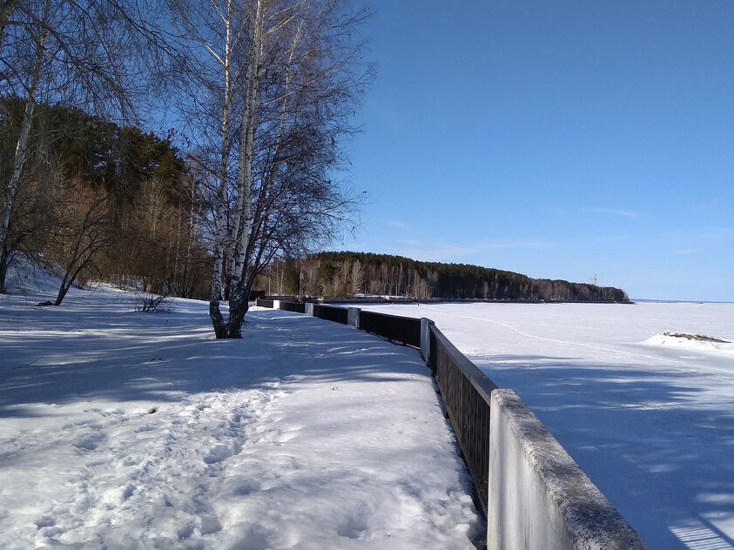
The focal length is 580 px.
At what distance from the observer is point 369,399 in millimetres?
7269

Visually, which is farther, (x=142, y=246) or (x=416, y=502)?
(x=142, y=246)

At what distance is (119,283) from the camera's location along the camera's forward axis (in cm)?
4053

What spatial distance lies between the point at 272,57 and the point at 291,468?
31.2ft

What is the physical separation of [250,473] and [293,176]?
11961mm

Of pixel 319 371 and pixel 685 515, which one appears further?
pixel 319 371

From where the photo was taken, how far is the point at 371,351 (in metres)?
12.4

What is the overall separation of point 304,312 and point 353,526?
30862 millimetres

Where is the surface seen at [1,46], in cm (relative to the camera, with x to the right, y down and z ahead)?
(-340, -213, 543)

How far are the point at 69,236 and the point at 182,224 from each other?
44.5ft

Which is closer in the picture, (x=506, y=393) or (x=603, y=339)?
(x=506, y=393)

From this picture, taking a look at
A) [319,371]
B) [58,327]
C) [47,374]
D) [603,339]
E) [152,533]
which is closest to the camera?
[152,533]

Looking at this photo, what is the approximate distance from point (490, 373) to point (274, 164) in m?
6.53

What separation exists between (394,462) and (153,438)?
82.6 inches

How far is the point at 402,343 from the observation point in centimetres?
1487

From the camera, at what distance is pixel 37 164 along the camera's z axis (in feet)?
29.1

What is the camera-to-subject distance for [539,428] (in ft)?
8.91

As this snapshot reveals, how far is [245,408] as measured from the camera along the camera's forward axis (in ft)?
21.8

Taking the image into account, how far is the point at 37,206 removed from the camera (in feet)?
44.0

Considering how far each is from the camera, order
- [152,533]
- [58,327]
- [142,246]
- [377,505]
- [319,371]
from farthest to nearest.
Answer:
[142,246] → [58,327] → [319,371] → [377,505] → [152,533]

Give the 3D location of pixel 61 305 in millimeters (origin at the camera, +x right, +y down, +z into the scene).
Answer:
(-10153, 1010, 19729)

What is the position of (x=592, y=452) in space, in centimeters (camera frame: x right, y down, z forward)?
(253, 198, 655)

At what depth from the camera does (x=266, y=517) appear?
361 cm
